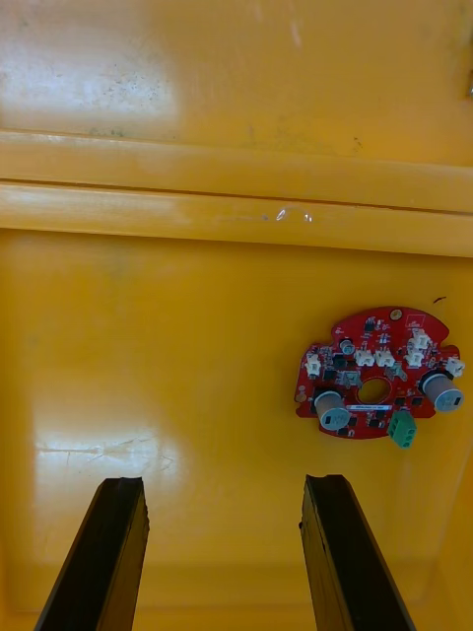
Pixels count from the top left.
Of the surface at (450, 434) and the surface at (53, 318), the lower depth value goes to the surface at (53, 318).
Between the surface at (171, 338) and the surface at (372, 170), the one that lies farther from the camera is the surface at (171, 338).
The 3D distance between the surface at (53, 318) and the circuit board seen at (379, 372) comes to 7.0 in.
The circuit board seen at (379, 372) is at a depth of 8.4 in.
